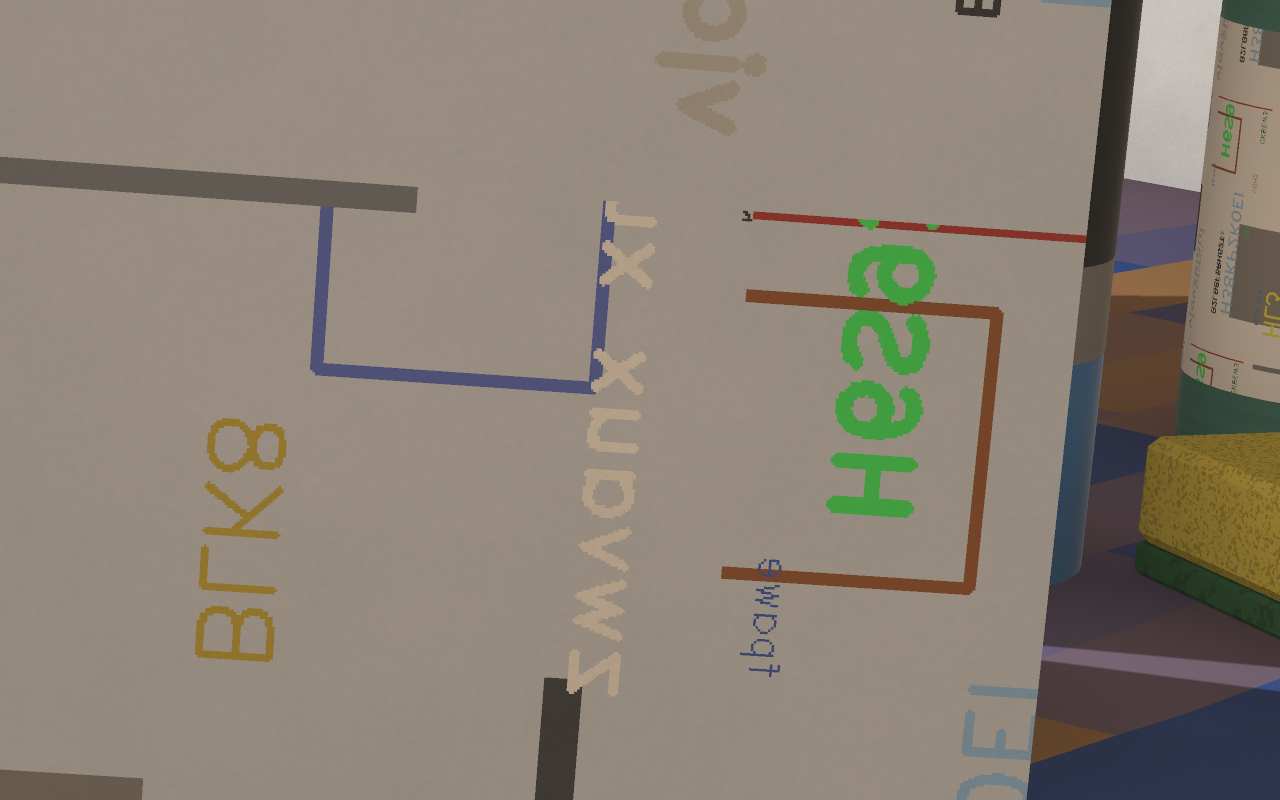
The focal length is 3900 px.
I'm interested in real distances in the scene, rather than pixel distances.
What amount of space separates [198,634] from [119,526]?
0.044ft

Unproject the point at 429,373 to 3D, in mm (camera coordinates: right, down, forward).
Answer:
(-21, -3, 385)

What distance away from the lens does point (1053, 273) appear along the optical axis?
386 millimetres

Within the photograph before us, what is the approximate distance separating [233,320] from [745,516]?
55 mm

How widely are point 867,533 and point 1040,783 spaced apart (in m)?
0.192

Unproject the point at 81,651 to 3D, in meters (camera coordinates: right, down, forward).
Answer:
(-0.056, 0.025, 0.389)

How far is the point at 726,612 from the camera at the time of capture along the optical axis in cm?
39.2

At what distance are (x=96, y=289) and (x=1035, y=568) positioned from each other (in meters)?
0.098

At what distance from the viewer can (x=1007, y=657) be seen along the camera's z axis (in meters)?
0.394

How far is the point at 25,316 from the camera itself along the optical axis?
382 mm

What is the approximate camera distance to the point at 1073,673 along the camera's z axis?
63.5 cm

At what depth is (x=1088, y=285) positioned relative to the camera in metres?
0.680

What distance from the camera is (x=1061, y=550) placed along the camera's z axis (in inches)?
27.20

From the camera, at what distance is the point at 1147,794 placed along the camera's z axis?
0.573 m

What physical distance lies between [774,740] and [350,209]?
0.227ft

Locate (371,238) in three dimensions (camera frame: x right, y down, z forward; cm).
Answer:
(-2.6, -1.6, 38.2)

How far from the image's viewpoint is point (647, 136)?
381 mm

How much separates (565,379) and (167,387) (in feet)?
0.129
